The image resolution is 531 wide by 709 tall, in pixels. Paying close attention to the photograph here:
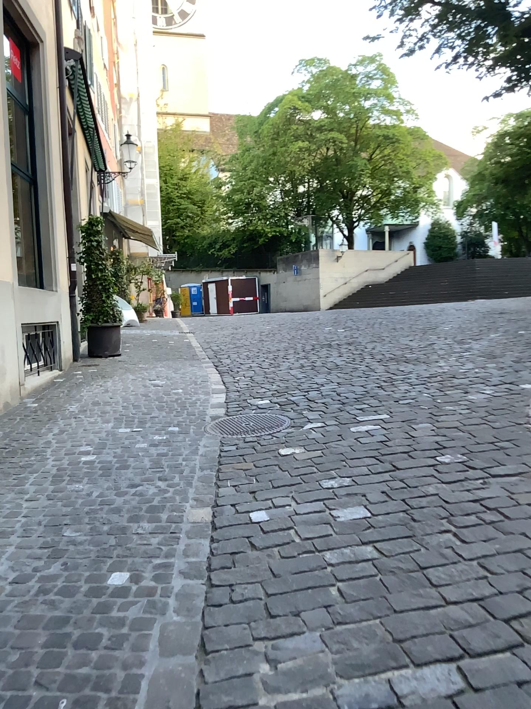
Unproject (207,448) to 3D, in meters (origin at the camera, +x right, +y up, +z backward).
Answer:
(-0.41, -0.73, -4.21)

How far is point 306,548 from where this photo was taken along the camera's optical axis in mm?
2654

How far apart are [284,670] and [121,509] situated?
1.53 m

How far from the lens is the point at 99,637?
2047 mm

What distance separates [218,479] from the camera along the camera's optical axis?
360 cm

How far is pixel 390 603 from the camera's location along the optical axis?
2.19 meters

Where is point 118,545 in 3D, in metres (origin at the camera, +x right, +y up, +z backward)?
(-0.67, -0.92, -2.72)

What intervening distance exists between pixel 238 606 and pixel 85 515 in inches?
47.1

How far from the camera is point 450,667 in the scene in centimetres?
183

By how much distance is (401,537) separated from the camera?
2.70m

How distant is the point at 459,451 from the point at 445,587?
5.54ft

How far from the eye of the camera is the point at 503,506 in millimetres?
2984

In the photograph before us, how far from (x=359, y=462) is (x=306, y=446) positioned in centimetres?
52

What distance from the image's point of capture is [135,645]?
2.00m

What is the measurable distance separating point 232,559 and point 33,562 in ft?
2.88

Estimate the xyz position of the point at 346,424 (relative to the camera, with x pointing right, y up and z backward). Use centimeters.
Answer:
(65, -61, -469)

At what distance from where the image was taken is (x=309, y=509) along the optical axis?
3076mm
